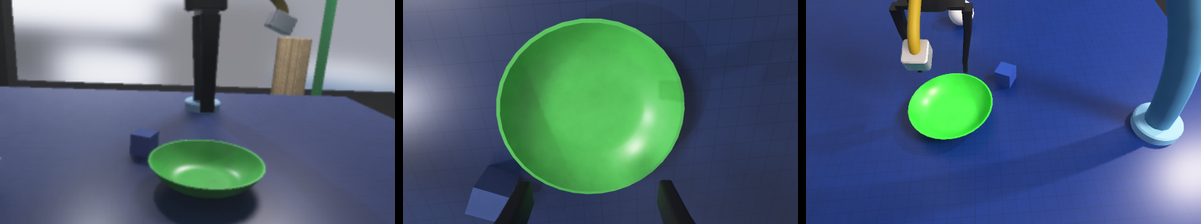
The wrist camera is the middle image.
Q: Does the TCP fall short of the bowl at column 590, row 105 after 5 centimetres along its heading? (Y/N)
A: Y.
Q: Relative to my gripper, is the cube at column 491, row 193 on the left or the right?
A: My answer: left.
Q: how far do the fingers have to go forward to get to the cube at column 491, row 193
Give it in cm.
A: Looks like 7.1 centimetres.
